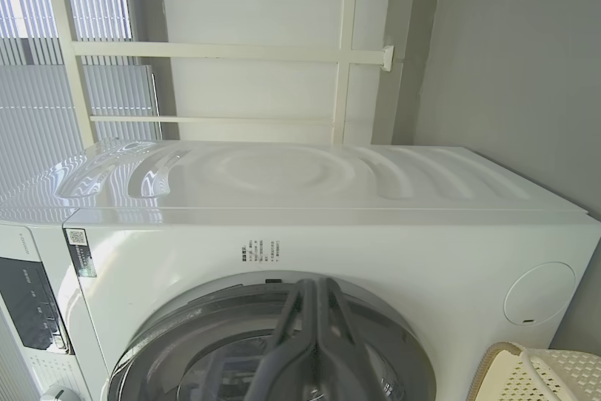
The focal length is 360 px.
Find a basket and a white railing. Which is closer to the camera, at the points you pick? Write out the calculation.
Basket: at (556, 392), depth ≈ 39.4 cm
White railing: at (76, 50), depth ≈ 87.1 cm
Depths: 39.4 < 87.1
Answer: basket
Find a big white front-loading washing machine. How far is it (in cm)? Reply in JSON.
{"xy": [148, 250], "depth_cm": 40.7}
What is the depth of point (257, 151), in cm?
63.6
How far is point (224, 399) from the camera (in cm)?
53.2
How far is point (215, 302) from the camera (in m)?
0.404
